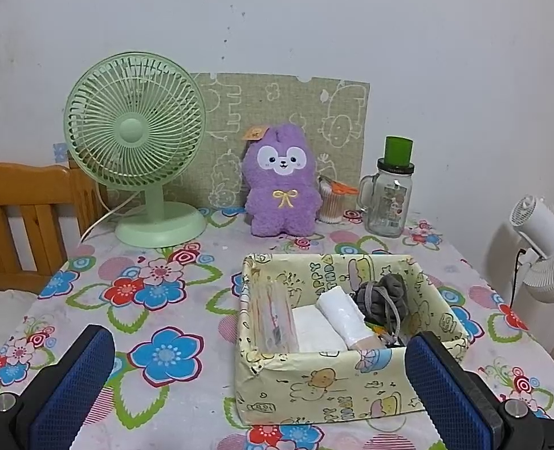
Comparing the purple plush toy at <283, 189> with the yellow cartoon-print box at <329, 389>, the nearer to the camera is the yellow cartoon-print box.
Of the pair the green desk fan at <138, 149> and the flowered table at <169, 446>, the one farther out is the green desk fan.
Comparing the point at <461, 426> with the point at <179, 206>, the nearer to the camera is the point at <461, 426>.
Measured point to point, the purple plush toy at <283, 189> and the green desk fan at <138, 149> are 0.262 metres apart.
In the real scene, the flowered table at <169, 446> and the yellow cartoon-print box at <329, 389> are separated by 0.148 metres, point to point.
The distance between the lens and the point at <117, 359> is 0.336 metres.
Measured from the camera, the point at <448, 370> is 0.084 metres away.
